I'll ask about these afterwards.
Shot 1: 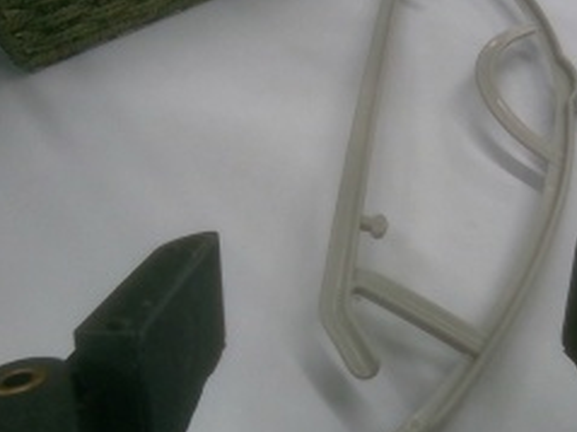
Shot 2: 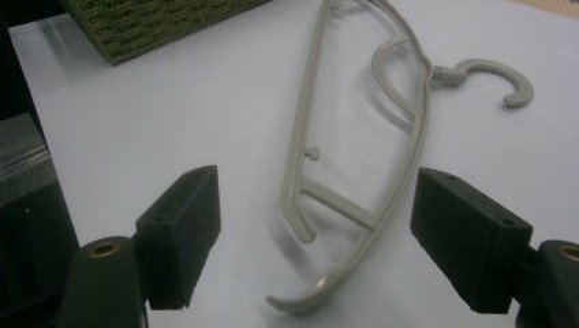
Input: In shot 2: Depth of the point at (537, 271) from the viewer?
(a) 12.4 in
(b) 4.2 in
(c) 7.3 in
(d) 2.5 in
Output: (d)
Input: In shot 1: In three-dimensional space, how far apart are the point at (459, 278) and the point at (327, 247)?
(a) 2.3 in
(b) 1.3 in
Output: (a)
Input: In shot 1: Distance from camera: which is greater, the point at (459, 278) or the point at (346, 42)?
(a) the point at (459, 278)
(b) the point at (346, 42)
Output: (b)
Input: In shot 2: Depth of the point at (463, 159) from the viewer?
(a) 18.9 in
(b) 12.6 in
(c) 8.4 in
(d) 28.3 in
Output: (c)
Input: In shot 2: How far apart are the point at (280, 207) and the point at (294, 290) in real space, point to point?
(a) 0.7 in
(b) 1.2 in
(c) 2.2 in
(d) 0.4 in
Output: (c)
